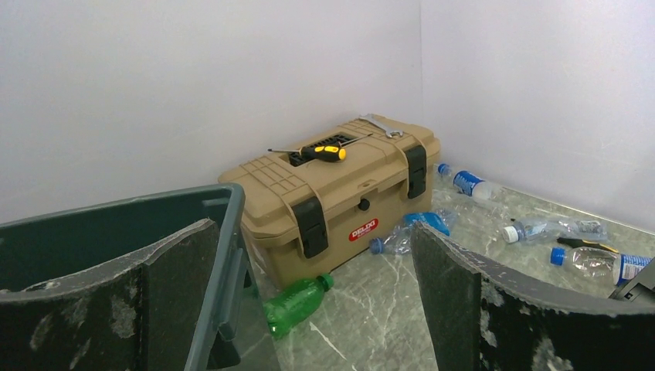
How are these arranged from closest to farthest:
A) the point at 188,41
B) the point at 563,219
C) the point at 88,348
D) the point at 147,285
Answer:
1. the point at 88,348
2. the point at 147,285
3. the point at 188,41
4. the point at 563,219

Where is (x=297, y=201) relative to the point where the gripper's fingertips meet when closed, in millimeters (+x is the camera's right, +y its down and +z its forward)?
(-42, 5, 412)

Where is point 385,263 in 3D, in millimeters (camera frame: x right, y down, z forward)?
(121, 156, 691)

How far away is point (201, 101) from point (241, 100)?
0.081 metres

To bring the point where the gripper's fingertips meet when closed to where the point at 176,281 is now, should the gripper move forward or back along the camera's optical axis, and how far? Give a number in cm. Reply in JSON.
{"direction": "back", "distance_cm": 4.0}

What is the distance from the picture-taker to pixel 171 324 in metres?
0.105

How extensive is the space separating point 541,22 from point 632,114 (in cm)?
25.2

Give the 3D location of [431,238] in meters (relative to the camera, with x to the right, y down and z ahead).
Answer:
(0.038, 0.018, 0.121)

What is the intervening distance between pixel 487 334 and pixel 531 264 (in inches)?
25.76

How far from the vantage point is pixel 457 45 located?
2.781 ft

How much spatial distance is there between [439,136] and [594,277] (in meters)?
0.558

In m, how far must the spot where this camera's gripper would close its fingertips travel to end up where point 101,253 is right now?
0.327

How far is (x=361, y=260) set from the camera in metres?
0.708

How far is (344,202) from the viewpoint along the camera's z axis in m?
0.598

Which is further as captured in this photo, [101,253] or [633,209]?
[633,209]

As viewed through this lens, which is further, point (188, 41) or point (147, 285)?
point (188, 41)

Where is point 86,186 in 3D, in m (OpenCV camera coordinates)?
(-0.416, -0.002, 0.573)

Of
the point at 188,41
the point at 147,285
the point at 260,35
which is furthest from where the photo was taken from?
the point at 260,35

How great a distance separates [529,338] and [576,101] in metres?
0.824

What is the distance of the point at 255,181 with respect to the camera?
62.9 centimetres

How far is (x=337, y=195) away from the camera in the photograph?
59.8 cm

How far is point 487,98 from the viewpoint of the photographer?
845mm

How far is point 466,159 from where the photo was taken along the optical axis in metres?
0.974

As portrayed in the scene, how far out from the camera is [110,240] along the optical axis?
359mm

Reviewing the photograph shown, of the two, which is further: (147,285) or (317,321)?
(317,321)

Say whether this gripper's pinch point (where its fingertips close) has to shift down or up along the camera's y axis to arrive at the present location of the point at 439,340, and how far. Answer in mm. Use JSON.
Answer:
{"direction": "down", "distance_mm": 34}

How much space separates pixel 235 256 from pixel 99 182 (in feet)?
1.510
